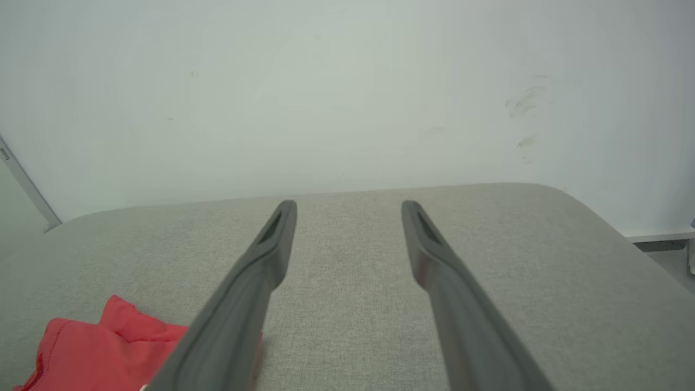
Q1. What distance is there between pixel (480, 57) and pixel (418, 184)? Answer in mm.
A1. Straight line: 306 mm.

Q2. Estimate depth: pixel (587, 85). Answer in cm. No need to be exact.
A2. Roughly 53 cm.

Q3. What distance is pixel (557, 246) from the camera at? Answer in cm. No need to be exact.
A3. 33 cm, roughly.

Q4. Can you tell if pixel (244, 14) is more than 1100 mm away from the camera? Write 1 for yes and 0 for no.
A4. 0

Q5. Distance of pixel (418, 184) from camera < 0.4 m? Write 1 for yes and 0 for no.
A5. 0

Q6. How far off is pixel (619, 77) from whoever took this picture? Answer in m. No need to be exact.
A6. Close to 0.52 m.

